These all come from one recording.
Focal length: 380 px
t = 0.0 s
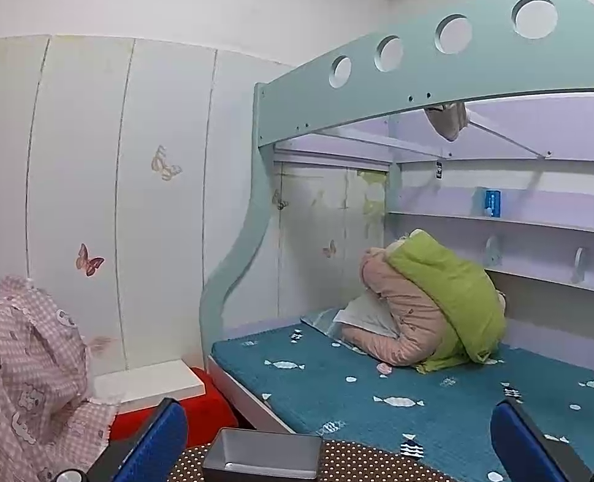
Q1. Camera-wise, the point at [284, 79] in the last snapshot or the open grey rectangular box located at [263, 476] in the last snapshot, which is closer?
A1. The open grey rectangular box located at [263, 476] in the last snapshot

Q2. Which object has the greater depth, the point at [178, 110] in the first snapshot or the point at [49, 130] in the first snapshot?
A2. The point at [178, 110] in the first snapshot

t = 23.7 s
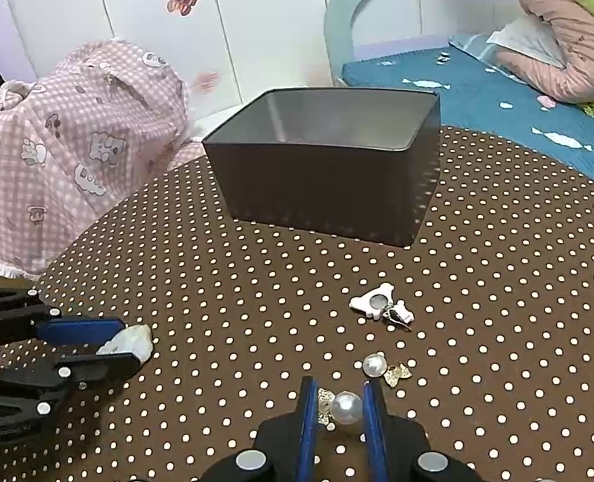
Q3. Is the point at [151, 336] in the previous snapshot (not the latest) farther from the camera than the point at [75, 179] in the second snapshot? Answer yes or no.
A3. Yes

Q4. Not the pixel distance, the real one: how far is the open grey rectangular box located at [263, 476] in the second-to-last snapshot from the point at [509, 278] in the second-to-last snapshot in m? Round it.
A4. Approx. 1.6 metres

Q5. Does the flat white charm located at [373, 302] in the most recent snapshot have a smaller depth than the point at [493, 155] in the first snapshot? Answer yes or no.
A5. Yes

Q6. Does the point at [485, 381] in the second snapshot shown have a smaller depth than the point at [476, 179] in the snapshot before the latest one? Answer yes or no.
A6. Yes

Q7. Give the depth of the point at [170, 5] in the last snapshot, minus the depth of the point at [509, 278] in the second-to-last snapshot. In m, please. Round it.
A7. -0.5 metres

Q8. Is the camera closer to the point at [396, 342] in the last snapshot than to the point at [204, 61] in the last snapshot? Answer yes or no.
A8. Yes

